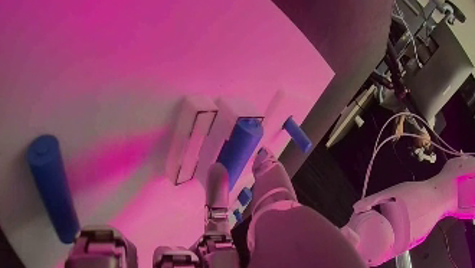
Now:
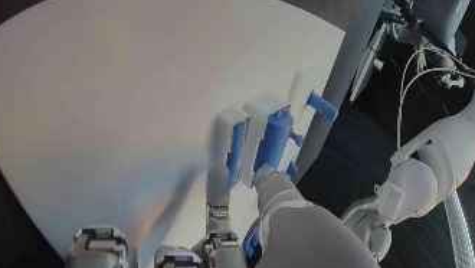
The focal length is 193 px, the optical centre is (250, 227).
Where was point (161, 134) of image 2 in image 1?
[120, 90]
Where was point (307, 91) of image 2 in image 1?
[285, 114]
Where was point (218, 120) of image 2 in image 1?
[184, 101]
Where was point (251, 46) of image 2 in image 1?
[237, 40]
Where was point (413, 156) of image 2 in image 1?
[375, 208]
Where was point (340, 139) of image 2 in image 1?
[308, 178]
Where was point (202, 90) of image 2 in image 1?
[174, 61]
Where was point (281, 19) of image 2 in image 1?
[274, 28]
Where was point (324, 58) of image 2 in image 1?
[309, 89]
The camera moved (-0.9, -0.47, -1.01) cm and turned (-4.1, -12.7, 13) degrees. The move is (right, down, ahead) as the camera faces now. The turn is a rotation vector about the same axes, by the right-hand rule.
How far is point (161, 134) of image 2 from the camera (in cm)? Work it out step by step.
Same point in image 1: (120, 90)
Lens distortion: too large to triangulate
Depth ~ 8.9 cm
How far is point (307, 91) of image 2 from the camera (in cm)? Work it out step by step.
Same point in image 1: (285, 114)
Lens distortion: too large to triangulate
Depth ~ 21.6 cm
